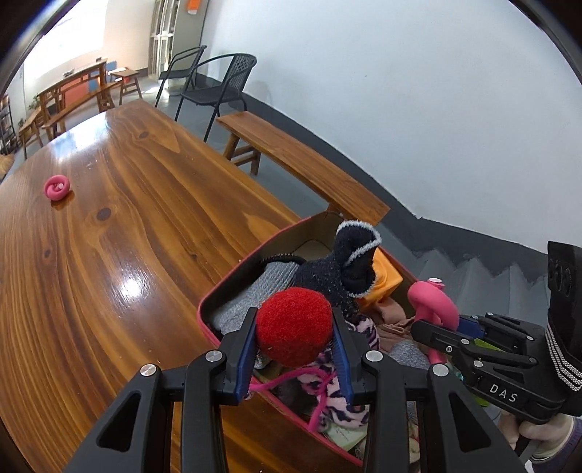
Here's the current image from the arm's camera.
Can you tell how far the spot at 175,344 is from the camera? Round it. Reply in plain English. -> The z-distance from the camera to the spot at 175,344 is 0.18 meters.
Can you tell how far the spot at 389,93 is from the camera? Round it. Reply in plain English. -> The z-distance from the camera to the spot at 389,93 is 0.99 meters.
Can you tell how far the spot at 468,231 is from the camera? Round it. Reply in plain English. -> The z-distance from the camera to the spot at 468,231 is 1.05 meters.
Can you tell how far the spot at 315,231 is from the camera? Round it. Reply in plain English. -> The z-distance from the camera to the spot at 315,231 is 0.27 meters.
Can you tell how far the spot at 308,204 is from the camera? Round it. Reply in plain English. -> The z-distance from the camera to the spot at 308,204 is 1.46 meters.
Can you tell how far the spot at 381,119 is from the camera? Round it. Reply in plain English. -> The z-distance from the camera to the spot at 381,119 is 1.13 meters.
